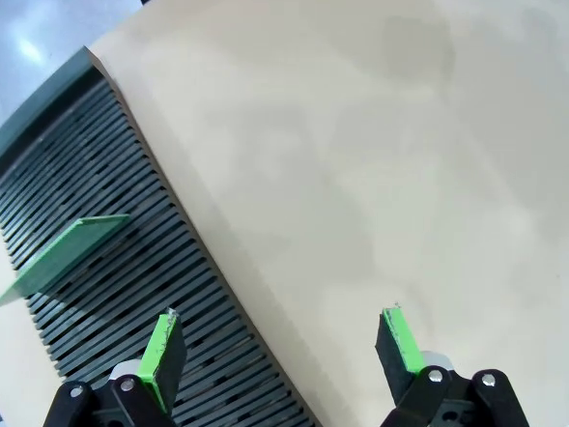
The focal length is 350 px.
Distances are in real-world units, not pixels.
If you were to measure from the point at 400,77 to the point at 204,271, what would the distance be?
0.737 feet

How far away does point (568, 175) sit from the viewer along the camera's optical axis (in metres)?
0.24

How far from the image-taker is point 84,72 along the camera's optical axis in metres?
0.26

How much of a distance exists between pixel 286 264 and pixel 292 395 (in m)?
0.10

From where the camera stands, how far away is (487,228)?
0.808ft

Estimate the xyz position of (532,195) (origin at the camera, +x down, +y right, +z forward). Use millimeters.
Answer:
(-16, 211, 246)

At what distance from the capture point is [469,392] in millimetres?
86

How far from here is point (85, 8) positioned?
1559mm

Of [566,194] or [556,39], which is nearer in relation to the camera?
[566,194]

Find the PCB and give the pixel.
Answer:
(65, 258)

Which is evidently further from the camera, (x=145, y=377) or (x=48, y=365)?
(x=48, y=365)

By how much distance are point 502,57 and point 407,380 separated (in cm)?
31.6

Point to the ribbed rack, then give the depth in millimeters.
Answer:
(121, 173), 262 millimeters

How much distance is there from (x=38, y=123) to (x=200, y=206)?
0.18 metres

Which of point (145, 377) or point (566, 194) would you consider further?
point (566, 194)

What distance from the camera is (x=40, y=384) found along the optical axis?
0.855 ft

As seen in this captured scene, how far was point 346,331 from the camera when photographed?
246mm

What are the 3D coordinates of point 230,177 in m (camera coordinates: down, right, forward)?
(-0.029, -0.043, 0.274)

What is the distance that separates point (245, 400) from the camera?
223 mm
